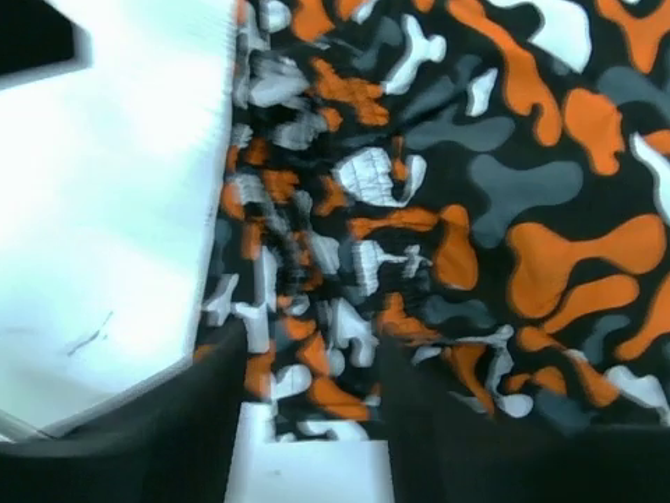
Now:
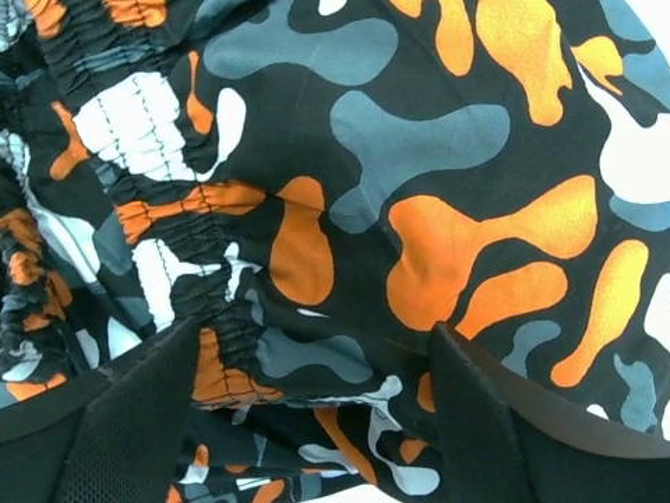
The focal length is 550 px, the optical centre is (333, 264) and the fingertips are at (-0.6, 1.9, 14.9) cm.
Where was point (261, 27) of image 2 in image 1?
[436, 123]
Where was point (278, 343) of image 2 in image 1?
[438, 303]
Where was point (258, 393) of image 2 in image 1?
[425, 333]
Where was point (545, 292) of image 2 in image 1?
[621, 295]
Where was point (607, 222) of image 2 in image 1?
out of view
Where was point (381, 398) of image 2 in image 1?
[502, 339]
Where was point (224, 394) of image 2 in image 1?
[405, 333]
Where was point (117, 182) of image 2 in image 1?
[355, 205]
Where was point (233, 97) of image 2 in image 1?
[420, 159]
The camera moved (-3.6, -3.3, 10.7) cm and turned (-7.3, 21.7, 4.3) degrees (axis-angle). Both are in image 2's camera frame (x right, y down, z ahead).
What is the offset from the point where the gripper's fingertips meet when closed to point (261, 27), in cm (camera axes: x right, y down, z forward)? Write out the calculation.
Same point in image 1: (436, 123)
Lens distortion: small
Corrected for the turn = (436, 123) rotated by (7.3, -21.7, -4.3) degrees = (211, 44)
Shift in x = 211 - 261 = -50 px
Pixels from centre = 211 - 333 = -122 px
Depth = (focal length * move right - pixels from centre * move ahead) / shift = (550 * (-3.6) - (-122) * 10.7) / (-50) = (-1980 - (-1305.4)) / (-50) = -674.6 / (-50) = 13.5 cm
Right of the camera = (x - centre x) * depth / focal length = (261 - 333) * 13.5 / 550 = -1.8 cm
Down from the camera = (y - centre y) * depth / focal length = (27 - 264) * 13.5 / 550 = -5.8 cm
From the fingertips = (right, down, depth) - fingertips = (-1.8, -5.8, 13.5) - (-0.6, 1.9, 14.9) = (-1.2, -7.7, -1.4) cm
Between the fingers? no
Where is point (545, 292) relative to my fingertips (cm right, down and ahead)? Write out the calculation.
Same point in image 1: (621, 295)
Lens distortion: small
Corrected for the turn = (621, 295) rotated by (7.3, -21.7, -4.3) degrees = (389, 212)
Shift in x = 389 - 545 = -156 px
Pixels from centre = 389 - 333 = 56 px
Depth = (focal length * move right - pixels from centre * move ahead) / shift = (550 * (-3.6) - 56 * 10.7) / (-156) = (-1980 - 599.2) / (-156) = -2579.2 / (-156) = 16.5 cm
Right of the camera = (x - centre x) * depth / focal length = (545 - 333) * 16.5 / 550 = 6.4 cm
Down from the camera = (y - centre y) * depth / focal length = (292 - 264) * 16.5 / 550 = 0.8 cm
From the fingertips = (right, down, depth) - fingertips = (6.4, 0.8, 16.5) - (-0.6, 1.9, 14.9) = (7.0, -1.1, 1.6) cm
Between the fingers? no
